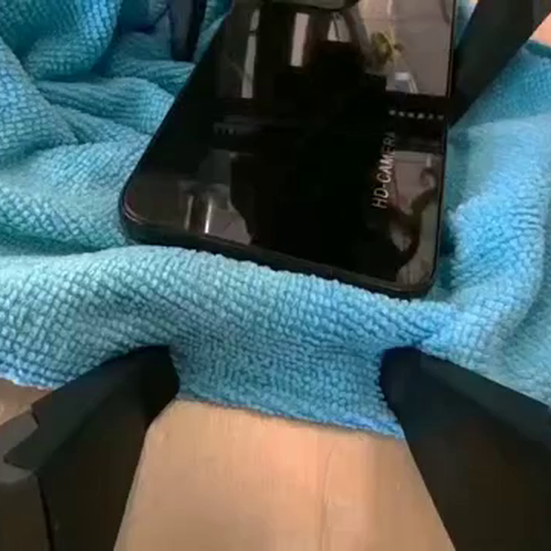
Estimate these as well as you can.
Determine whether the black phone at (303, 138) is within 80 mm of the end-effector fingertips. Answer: yes
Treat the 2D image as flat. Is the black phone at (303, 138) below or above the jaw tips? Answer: above
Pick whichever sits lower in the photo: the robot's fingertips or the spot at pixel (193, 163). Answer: the robot's fingertips
